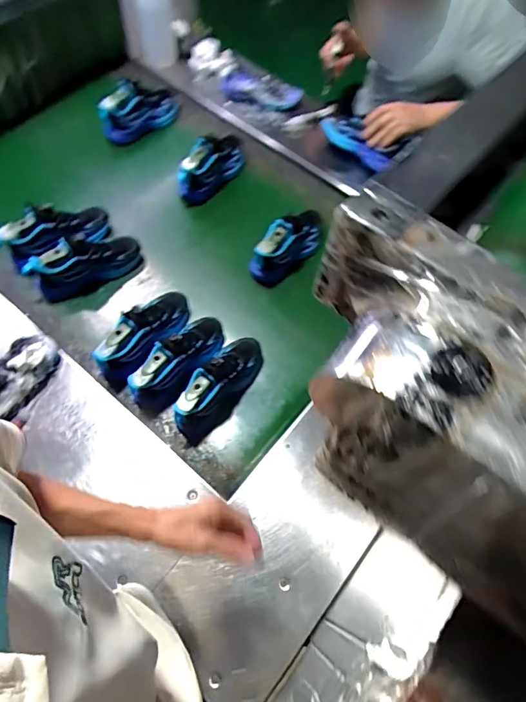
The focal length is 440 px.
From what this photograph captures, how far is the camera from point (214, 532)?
20.53 inches

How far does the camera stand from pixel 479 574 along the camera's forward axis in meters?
0.332

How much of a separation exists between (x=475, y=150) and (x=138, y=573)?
0.791 meters

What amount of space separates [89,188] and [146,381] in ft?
2.153

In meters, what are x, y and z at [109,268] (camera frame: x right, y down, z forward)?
(-0.369, -0.198, 1.057)

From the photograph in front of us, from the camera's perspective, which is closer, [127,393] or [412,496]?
[412,496]

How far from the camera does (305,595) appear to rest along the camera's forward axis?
0.760m

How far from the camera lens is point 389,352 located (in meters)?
0.249

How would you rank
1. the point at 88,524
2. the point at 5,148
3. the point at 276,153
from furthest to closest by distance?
the point at 276,153 → the point at 5,148 → the point at 88,524

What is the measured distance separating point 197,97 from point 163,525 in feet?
4.901

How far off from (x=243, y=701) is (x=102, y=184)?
3.952 ft

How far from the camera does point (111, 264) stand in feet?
3.462

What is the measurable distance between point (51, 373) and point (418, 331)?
2.759 ft

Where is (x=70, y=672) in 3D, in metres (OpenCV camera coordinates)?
(-0.106, 0.176, 0.240)

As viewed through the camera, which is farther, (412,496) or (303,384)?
(303,384)

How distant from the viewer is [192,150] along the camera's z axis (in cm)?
119.9

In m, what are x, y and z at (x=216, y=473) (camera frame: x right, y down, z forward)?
(-0.093, 0.246, 0.881)

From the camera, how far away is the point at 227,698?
69.3 centimetres

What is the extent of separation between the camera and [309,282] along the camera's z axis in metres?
1.093

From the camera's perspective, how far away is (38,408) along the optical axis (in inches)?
34.40

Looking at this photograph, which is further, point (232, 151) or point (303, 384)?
point (232, 151)

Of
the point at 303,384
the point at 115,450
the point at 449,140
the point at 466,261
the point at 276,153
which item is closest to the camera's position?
the point at 466,261

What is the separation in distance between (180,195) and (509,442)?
1.155 meters
